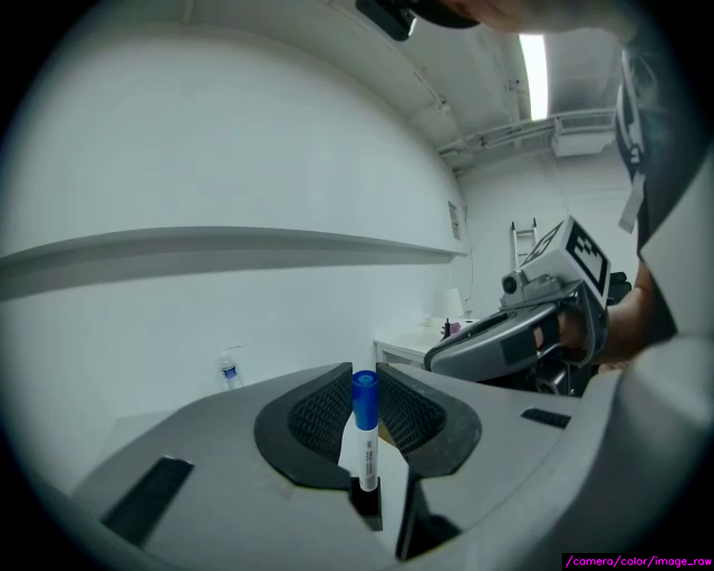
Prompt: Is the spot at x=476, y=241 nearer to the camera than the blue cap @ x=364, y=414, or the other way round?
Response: the blue cap @ x=364, y=414

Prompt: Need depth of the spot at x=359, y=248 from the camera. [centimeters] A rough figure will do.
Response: about 96 centimetres

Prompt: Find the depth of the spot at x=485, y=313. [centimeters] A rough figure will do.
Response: about 224 centimetres

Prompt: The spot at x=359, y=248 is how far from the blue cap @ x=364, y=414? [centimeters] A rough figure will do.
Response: about 91 centimetres

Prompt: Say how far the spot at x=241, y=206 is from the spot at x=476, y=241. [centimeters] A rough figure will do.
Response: about 288 centimetres

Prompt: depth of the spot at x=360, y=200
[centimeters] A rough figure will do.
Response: about 81 centimetres

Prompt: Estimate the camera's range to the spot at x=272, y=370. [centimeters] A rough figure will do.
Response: about 64 centimetres

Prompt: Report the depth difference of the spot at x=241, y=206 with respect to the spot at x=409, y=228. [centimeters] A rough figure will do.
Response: about -67 centimetres

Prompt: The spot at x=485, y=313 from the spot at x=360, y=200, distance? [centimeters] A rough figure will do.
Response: about 261 centimetres

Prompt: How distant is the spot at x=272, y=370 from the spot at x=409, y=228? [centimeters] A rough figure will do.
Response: about 117 centimetres

